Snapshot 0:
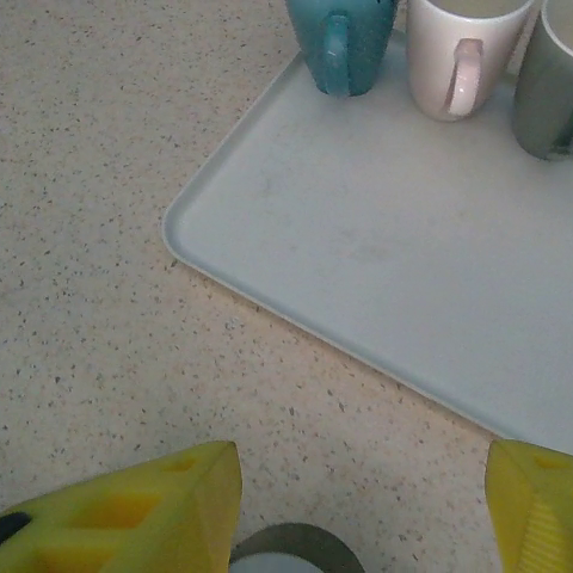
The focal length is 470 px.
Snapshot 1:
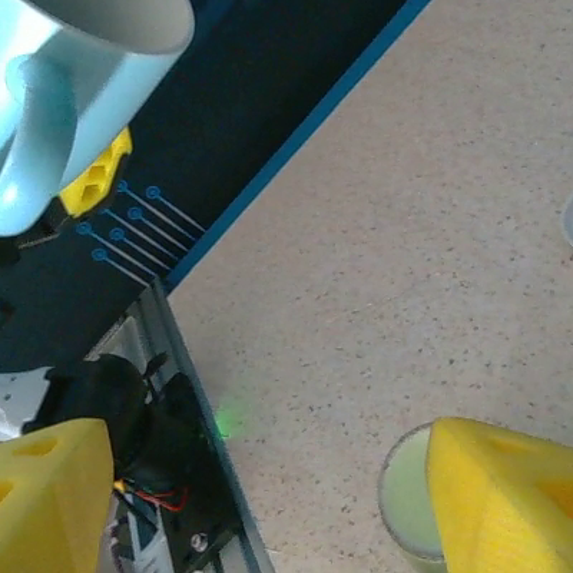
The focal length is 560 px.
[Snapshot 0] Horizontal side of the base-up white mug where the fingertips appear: left
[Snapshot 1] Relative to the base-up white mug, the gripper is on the right.
